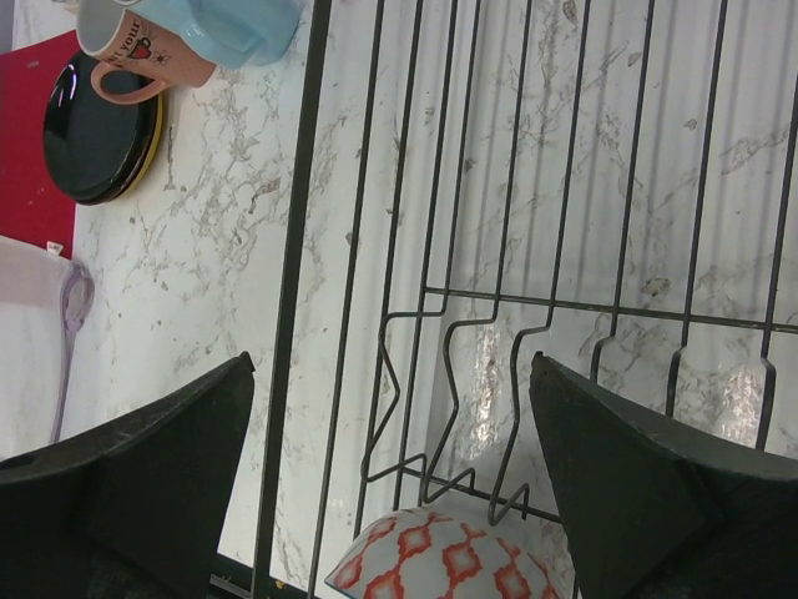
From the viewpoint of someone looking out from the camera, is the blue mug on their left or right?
Left
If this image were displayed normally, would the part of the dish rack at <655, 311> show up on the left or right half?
Right
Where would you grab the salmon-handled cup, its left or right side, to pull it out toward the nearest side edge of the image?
Left
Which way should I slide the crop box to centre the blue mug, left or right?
Left
